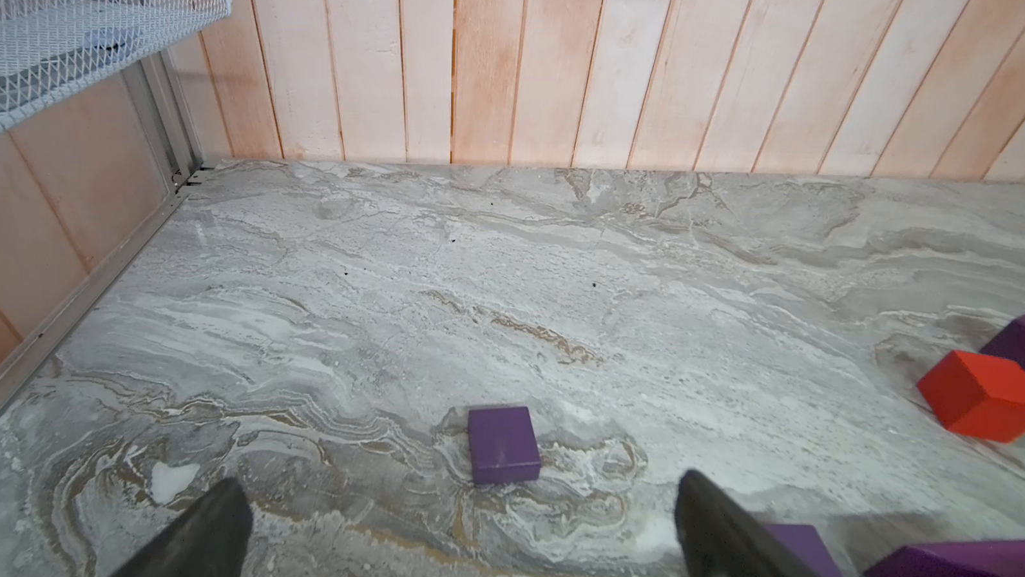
If the box drawn around the purple brick at <801, 537> is expanded until it covers the purple cube at <500, 427> too, which vertical edge of the box stays where it was, the right or left one?
A: left B: right
B

If this photo were mirrored by mistake, on which side of the purple brick at <801, 537> would the purple cube at <500, 427> appear, right or left?
A: left B: right
B

